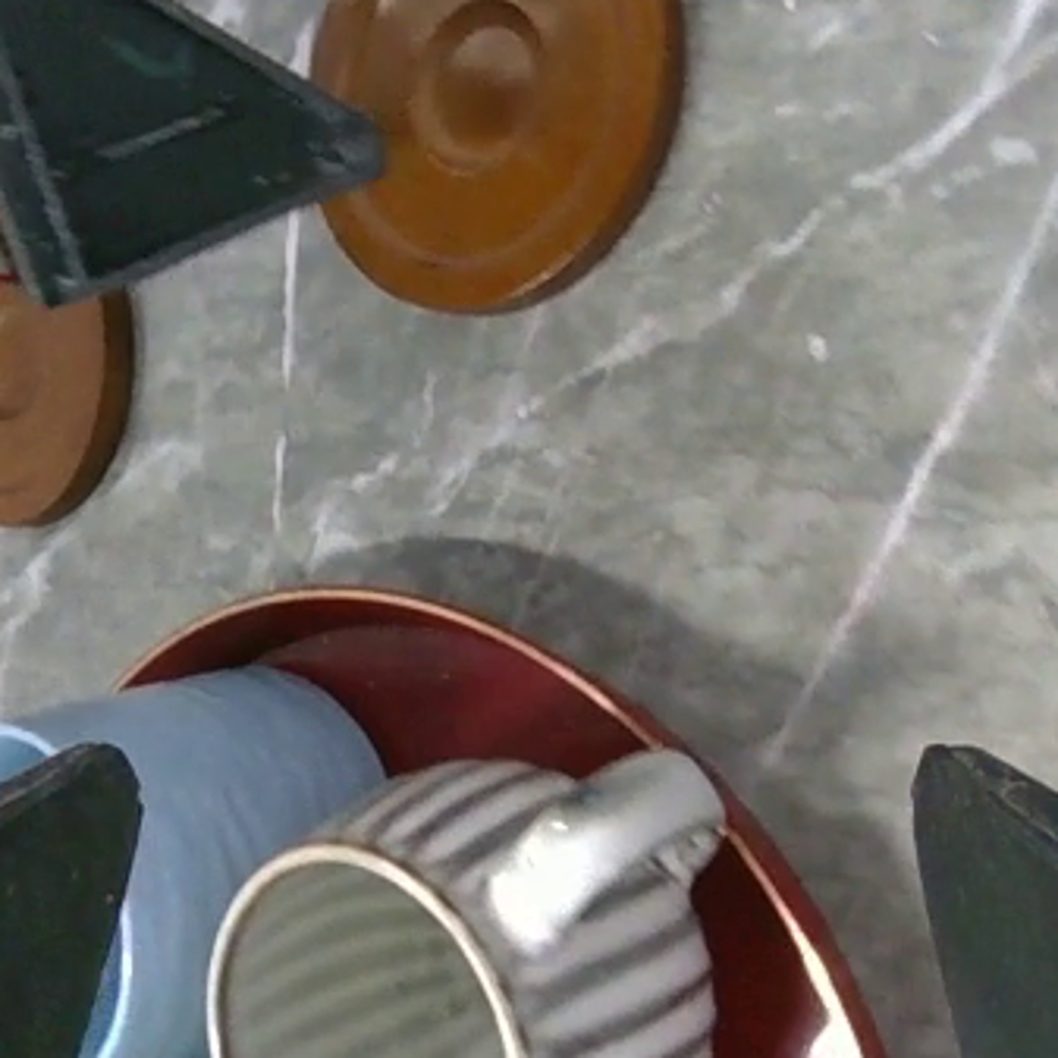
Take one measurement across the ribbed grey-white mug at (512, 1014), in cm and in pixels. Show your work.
Real size: about 10.6 cm
Endpoints: (213, 1033), (711, 1003)
Apparent size = sqrt((711 - 213)^2 + (1033 - 1003)^2) = 499 px
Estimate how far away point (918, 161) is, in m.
0.278
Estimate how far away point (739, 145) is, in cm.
30.1
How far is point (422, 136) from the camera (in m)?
0.340
